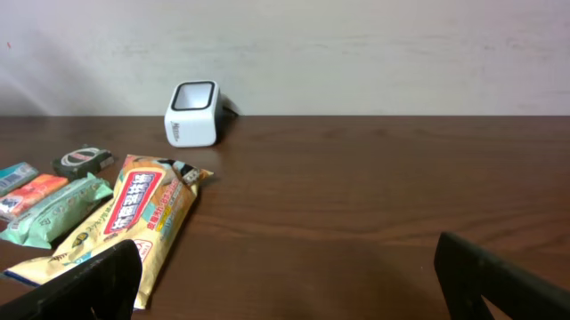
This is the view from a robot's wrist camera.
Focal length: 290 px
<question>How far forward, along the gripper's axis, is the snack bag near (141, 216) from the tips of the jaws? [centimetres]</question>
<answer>~17.6 centimetres.</answer>
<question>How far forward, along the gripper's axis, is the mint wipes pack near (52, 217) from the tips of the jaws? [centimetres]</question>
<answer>~19.2 centimetres.</answer>
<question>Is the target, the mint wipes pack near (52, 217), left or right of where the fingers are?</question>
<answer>Left.</answer>
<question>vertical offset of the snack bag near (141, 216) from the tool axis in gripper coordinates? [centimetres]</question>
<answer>Down: 10.9 centimetres.</answer>
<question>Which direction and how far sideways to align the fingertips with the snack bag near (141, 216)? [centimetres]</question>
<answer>Left: 14.9 centimetres.</answer>
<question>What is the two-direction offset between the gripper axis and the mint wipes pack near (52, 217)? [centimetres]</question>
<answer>Left: 26.1 centimetres and down: 12.3 centimetres.</answer>
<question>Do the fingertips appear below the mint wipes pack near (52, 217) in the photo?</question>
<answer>Yes.</answer>
